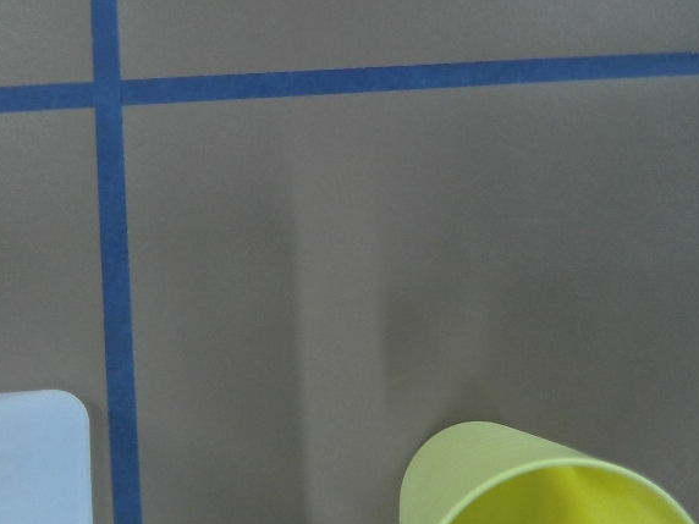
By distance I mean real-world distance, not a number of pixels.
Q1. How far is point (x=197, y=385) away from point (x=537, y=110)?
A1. 18.2 centimetres

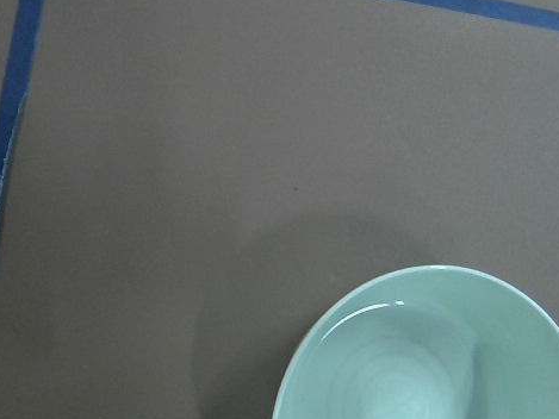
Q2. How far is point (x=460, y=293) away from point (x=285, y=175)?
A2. 8.4 centimetres

